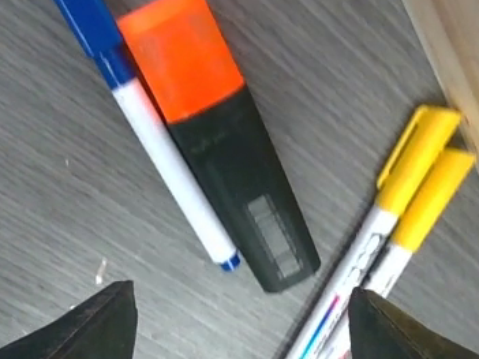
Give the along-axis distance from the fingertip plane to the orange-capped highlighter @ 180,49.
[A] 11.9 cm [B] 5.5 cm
B

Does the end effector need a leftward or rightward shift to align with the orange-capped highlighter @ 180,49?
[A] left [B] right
A

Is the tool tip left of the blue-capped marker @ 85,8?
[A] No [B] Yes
A

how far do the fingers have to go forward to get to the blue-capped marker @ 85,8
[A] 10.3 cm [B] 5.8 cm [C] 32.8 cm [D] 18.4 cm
B

